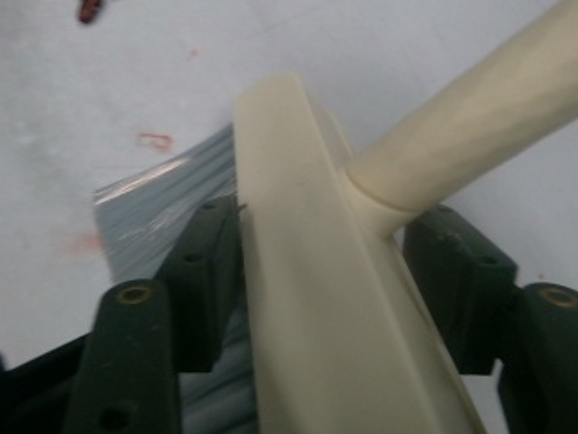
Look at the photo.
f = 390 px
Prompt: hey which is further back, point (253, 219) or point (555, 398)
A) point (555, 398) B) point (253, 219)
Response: B) point (253, 219)

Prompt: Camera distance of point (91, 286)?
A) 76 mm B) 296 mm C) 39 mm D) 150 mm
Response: D) 150 mm

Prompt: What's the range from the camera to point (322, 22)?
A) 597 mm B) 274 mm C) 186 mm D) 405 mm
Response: C) 186 mm

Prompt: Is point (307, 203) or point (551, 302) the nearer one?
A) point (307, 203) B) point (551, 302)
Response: B) point (551, 302)

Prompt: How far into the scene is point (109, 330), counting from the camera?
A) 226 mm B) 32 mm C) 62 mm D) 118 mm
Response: C) 62 mm

